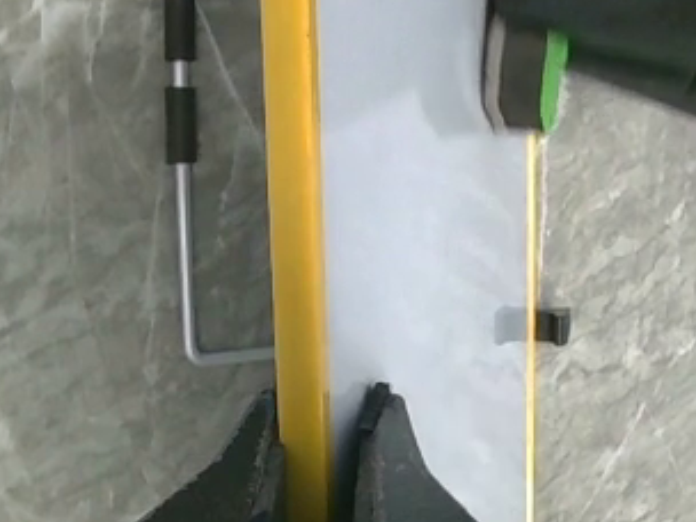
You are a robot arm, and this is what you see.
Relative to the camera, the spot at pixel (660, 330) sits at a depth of 46.0 cm.
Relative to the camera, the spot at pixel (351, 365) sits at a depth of 12.7 cm.
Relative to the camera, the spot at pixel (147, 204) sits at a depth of 31.3 cm.
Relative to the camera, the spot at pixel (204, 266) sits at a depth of 32.7 cm.
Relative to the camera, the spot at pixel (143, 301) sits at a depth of 31.5 cm.
